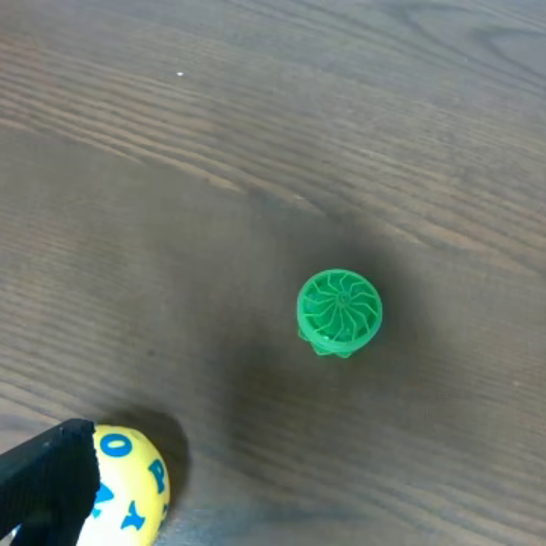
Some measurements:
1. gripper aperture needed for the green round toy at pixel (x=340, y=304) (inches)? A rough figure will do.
2 inches
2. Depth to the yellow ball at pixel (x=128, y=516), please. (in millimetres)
205 millimetres
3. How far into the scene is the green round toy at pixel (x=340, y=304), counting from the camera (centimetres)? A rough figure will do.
29 centimetres
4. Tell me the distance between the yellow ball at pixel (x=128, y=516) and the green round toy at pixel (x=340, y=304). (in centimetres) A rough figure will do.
15 centimetres
